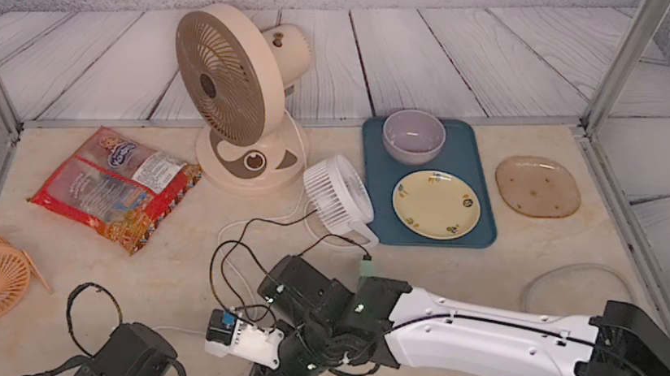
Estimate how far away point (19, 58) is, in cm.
115.5
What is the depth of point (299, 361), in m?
0.694
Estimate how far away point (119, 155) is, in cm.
111.2
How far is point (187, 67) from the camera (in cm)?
102.6
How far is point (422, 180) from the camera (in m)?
1.125
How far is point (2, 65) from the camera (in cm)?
116.0
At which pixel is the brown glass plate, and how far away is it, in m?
(535, 187), 1.129 m
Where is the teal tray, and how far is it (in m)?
(447, 200), 1.095 m
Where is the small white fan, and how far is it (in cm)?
(338, 192), 96.7 cm
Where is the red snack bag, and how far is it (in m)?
(123, 189), 1.073 m
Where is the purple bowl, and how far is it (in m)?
(412, 136), 1.167 m
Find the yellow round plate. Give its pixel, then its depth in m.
(434, 205), 1.093 m
